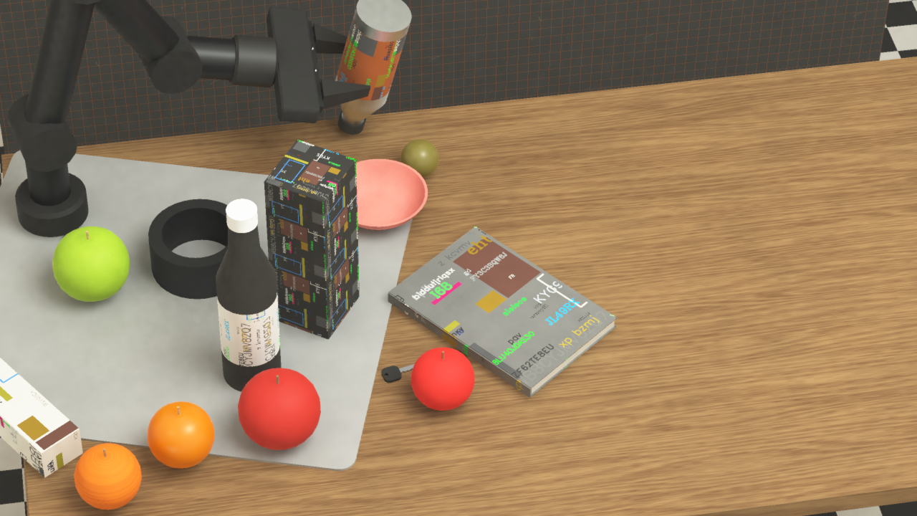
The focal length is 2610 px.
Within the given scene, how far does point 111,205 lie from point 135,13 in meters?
0.253

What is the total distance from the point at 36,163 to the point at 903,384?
0.934 meters

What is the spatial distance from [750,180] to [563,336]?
0.337 m

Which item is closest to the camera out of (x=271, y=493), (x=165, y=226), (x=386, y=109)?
(x=271, y=493)

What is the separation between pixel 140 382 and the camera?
8.785ft

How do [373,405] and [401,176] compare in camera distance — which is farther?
[401,176]

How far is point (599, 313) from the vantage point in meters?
2.735

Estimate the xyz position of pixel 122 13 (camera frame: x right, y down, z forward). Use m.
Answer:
(-0.348, -0.252, 2.697)

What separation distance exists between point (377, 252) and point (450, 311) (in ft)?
0.423

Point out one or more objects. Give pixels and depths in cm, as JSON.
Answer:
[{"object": "bottle", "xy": [246, 300], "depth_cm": 257.3}, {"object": "bowl", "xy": [387, 193], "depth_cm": 287.5}]

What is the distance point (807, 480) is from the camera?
2597mm

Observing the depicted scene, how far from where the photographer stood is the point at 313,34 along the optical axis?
9.516 feet

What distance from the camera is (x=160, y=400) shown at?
2.660 metres

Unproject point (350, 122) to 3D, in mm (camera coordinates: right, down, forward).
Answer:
(-121, -153, 2934)

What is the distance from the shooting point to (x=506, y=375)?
2.677 m

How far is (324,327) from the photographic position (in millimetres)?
2712

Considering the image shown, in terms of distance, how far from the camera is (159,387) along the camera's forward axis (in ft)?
8.770

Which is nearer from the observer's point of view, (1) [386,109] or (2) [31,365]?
(2) [31,365]
